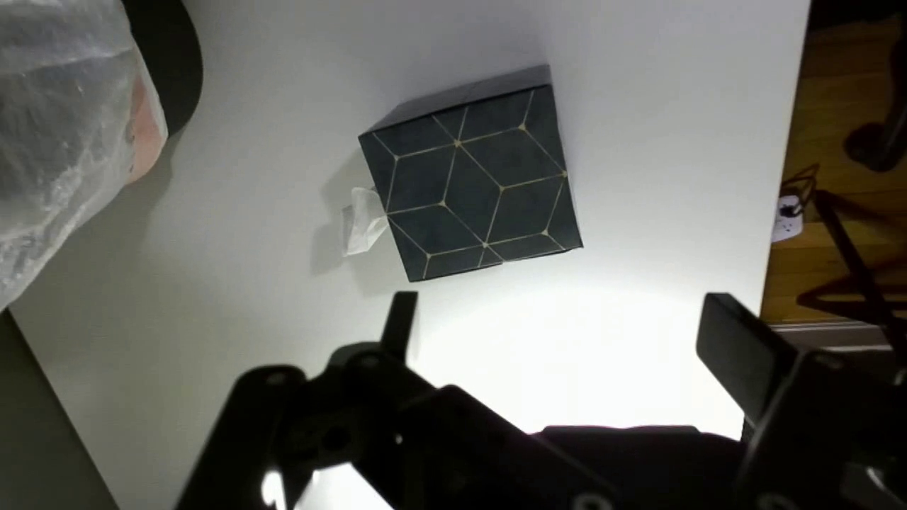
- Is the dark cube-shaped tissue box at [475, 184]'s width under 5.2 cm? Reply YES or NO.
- NO.
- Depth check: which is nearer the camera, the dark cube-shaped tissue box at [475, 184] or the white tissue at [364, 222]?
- The dark cube-shaped tissue box.
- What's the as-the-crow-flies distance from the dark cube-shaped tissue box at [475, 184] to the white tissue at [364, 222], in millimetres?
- 179 mm.
